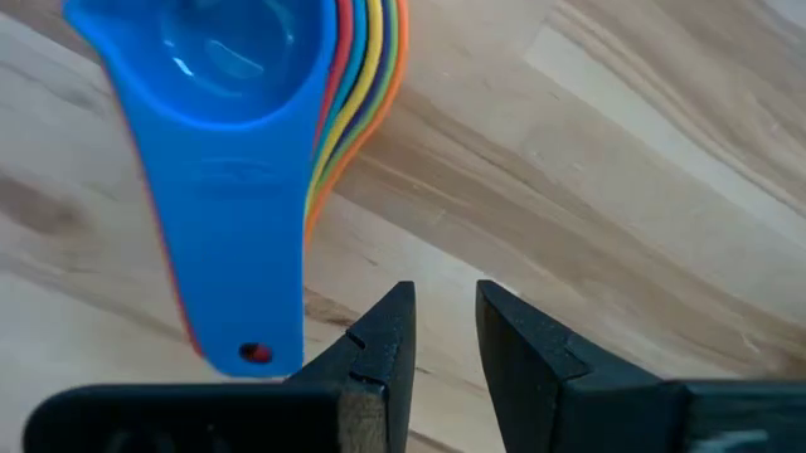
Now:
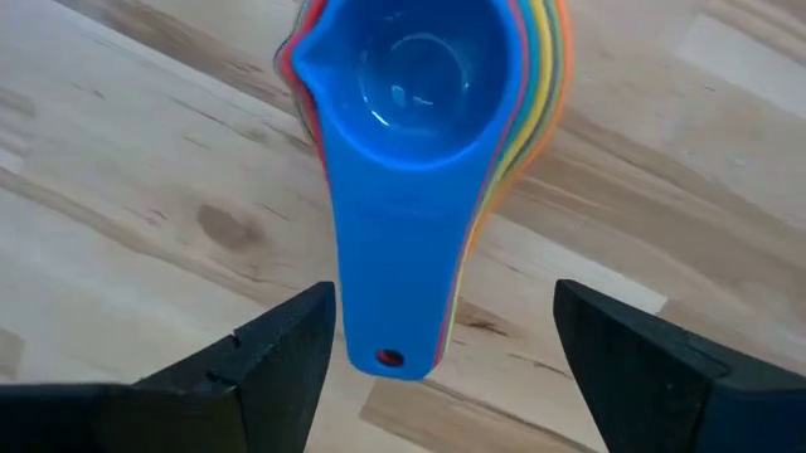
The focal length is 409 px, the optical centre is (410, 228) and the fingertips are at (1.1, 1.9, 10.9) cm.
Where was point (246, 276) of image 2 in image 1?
[59, 265]
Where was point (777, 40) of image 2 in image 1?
[609, 61]
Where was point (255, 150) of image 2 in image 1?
[79, 117]
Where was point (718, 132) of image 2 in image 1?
[562, 138]
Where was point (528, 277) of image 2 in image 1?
[388, 272]
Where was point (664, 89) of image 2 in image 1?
[514, 91]
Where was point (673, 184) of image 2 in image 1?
[524, 184]
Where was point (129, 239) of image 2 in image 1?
out of view
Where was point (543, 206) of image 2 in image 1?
[403, 199]
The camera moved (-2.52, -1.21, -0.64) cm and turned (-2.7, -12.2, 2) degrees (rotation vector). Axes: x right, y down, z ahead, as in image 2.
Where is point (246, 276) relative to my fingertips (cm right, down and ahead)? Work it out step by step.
Same point in image 1: (59, 265)
Lens distortion: small
With the camera's turn undone = (59, 265) rotated by (2.7, 12.2, -2) degrees = (190, 251)
Disparity in x = 190 − 246 = -56 px
Pixels from centre = 190 − 410 = -220 px
Depth = (focal length × move right − pixels from centre × move ahead) ÷ disparity = (409 × (-2.52) − (-220) × (-0.64)) ÷ (-56) = (-1030.68 − 140.8) ÷ (-56) = -1171.48 ÷ (-56) = 20.9 cm
Right of the camera = (x − centre x) × depth ÷ focal length = (246 − 410) × 20.9 ÷ 409 = -8.4 cm
Down from the camera = (y − centre y) × depth ÷ focal length = (276 − 228) × 20.9 ÷ 409 = 2.5 cm
From the fingertips = (right, down, depth) − fingertips = (-8.4, 2.5, 20.9) − (1.1, 1.9, 10.9) = (-9.5, 0.6, 10.0) cm
Would closing now pinch that exact spot? no
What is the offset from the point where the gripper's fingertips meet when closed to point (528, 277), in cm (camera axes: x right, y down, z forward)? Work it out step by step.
Same point in image 1: (388, 272)
Lens distortion: small
With the camera's turn undone = (388, 272) rotated by (2.7, 12.2, -2) degrees = (477, 252)
Disparity in x = 477 − 528 = -51 px
Pixels from centre = 477 − 410 = 67 px
Depth = (focal length × move right − pixels from centre × move ahead) ÷ disparity = (409 × (-2.52) − 67 × (-0.64)) ÷ (-51) = (-1030.68 − (-42.88)) ÷ (-51) = -987.8 ÷ (-51) = 19.4 cm
Right of the camera = (x − centre x) × depth ÷ focal length = (528 − 410) × 19.4 ÷ 409 = 5.6 cm
Down from the camera = (y − centre y) × depth ÷ focal length = (277 − 228) × 19.4 ÷ 409 = 2.3 cm
From the fingertips = (right, down, depth) − fingertips = (5.6, 2.3, 19.4) − (1.1, 1.9, 10.9) = (4.5, 0.4, 8.5) cm
Would closing now pinch that exact spot? no
